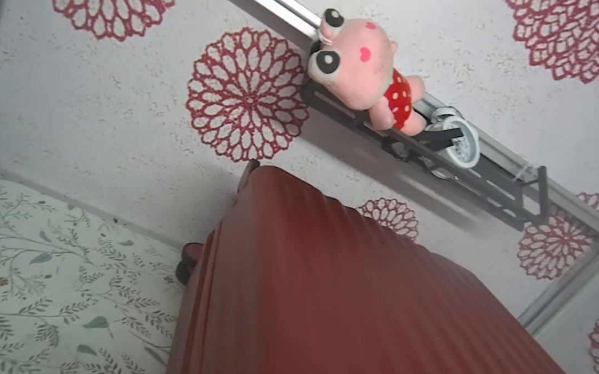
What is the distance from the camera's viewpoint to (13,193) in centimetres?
51.4

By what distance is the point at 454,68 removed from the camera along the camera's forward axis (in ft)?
2.08

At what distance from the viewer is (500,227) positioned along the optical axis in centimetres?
80.1

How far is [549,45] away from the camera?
0.65 metres

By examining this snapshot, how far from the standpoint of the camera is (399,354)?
0.26m

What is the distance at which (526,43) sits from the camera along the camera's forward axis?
640 mm

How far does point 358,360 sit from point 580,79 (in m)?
0.69

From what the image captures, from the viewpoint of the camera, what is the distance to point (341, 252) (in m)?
0.37

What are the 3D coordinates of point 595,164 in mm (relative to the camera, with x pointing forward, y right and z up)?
(757, 558, 40)

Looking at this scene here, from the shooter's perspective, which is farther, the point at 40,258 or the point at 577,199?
the point at 577,199

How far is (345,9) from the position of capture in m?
0.57

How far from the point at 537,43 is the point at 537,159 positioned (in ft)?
0.66

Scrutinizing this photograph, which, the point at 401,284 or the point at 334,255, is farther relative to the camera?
the point at 401,284

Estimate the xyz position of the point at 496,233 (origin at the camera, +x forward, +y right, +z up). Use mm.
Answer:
(804, 404, -92)

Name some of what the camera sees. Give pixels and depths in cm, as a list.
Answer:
- back wall (107, 127): 57.0 cm

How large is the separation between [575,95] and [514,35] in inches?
6.60

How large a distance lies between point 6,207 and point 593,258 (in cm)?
111.0

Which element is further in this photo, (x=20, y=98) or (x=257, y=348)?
(x=20, y=98)
